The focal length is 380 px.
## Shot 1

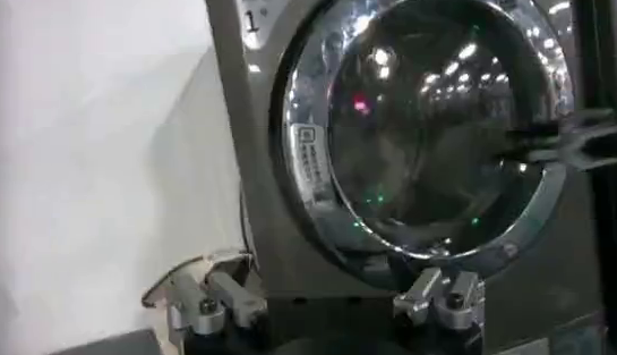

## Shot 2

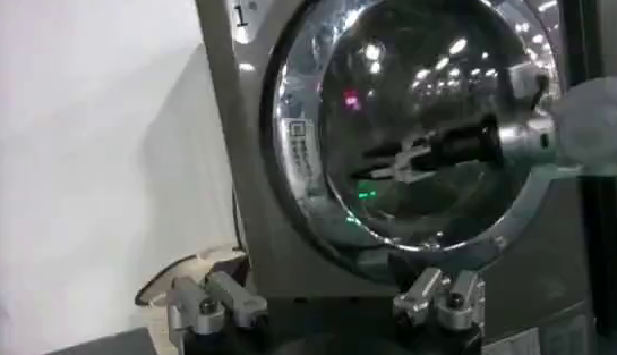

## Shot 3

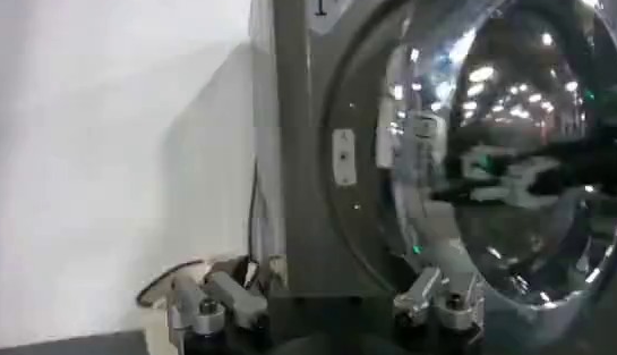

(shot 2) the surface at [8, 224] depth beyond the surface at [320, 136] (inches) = 22.4
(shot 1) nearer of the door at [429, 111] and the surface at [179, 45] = door at [429, 111]
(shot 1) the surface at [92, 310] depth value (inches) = 47.4
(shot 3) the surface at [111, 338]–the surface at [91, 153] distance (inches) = 21.7
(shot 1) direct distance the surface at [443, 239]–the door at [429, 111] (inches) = 9.1
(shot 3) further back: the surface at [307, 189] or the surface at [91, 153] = surface at [91, 153]
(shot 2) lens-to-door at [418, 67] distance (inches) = 26.5
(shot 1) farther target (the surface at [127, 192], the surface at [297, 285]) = surface at [127, 192]
